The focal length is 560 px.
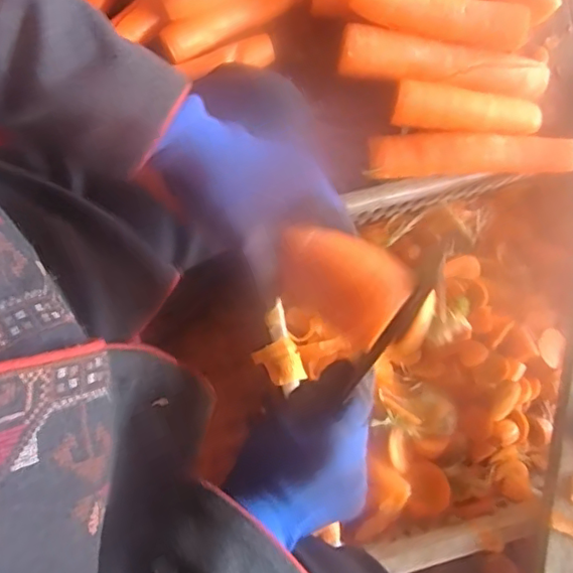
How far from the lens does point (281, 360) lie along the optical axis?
551 mm

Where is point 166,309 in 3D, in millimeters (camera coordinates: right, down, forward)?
(-162, 29, 761)

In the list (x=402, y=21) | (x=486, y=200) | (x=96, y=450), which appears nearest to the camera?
(x=96, y=450)

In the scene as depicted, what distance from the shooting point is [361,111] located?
0.58 meters

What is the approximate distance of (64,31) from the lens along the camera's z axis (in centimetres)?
29.3

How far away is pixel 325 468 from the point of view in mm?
359

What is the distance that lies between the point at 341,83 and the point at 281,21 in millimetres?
91

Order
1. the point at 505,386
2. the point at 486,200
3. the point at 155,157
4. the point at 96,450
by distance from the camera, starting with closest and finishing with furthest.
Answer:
the point at 96,450 → the point at 155,157 → the point at 505,386 → the point at 486,200

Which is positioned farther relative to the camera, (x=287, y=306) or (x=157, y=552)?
(x=287, y=306)

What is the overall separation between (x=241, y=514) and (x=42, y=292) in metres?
0.18

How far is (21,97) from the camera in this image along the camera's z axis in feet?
0.94

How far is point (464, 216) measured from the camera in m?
0.68

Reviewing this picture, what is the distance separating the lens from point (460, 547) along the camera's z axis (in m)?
0.54

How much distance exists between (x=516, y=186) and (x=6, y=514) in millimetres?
664

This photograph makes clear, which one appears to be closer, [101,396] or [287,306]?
[101,396]

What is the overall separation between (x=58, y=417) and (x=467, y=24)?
1.671 ft

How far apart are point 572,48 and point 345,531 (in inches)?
21.93

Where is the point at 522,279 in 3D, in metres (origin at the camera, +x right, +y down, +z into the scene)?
(0.275, -0.011, 0.674)

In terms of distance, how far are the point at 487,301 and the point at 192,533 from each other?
1.394 ft

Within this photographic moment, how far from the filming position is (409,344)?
345 mm

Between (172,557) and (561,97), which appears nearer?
(172,557)

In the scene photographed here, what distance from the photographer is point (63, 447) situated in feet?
0.81

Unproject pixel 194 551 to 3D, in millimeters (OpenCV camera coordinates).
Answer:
(-54, 152, 343)
